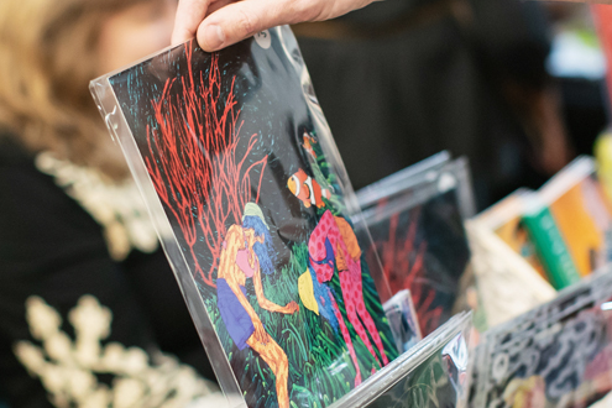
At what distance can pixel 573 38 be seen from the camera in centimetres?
255

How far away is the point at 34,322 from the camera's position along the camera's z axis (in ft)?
4.67

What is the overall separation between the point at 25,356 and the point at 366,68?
2.90 feet

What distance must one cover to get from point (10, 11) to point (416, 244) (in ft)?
2.87

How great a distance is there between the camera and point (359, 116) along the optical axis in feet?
6.67

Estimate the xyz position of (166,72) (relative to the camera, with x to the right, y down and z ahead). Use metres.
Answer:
(-0.09, -0.09, 0.71)

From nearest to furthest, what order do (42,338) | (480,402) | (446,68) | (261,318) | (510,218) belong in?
(261,318) < (480,402) < (510,218) < (42,338) < (446,68)

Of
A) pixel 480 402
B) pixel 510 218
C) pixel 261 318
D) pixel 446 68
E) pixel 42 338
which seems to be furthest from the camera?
pixel 446 68

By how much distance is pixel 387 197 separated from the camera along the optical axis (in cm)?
99

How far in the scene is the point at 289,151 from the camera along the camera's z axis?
0.81 metres

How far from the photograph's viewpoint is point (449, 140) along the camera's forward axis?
2124 mm

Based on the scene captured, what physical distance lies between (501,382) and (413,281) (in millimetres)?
141

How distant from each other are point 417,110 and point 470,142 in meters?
0.14

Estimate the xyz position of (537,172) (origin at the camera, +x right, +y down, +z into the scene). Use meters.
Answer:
(0.51, -0.07, 2.43)

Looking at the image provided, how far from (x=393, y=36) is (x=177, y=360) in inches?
31.5

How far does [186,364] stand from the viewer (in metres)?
1.54

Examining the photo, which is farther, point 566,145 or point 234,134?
point 566,145

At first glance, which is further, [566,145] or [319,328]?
[566,145]

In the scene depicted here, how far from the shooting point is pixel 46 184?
1.47 m

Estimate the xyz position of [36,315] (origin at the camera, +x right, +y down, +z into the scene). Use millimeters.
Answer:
(-366, 152, 1423)

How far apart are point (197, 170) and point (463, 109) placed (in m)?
1.46

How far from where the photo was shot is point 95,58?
162cm
